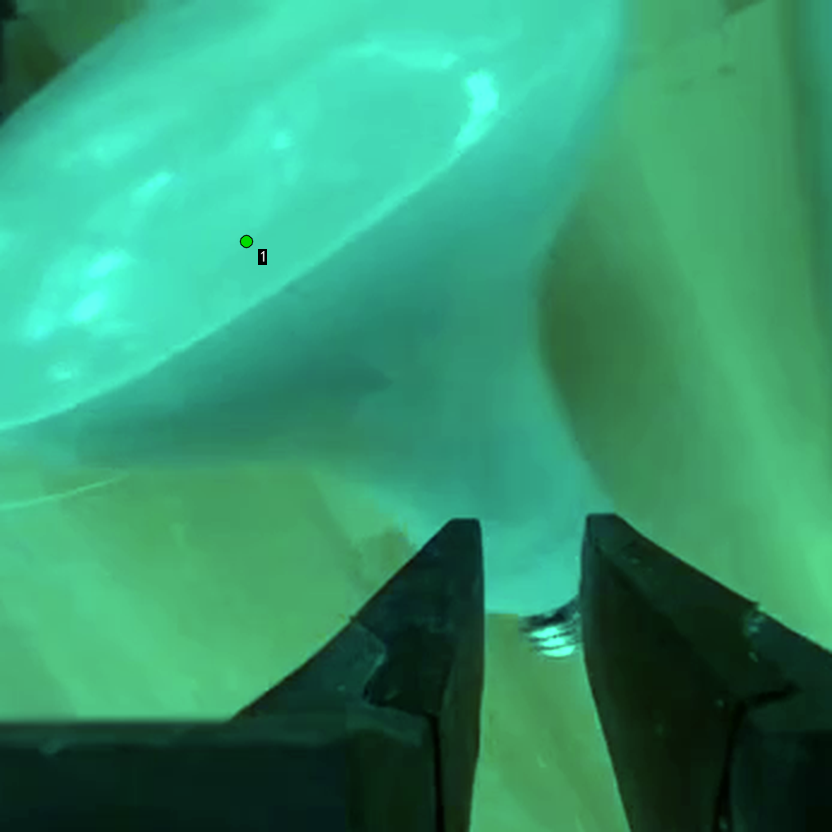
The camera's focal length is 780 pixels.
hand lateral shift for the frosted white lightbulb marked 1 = left 36 mm
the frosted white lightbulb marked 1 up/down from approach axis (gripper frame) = up 44 mm
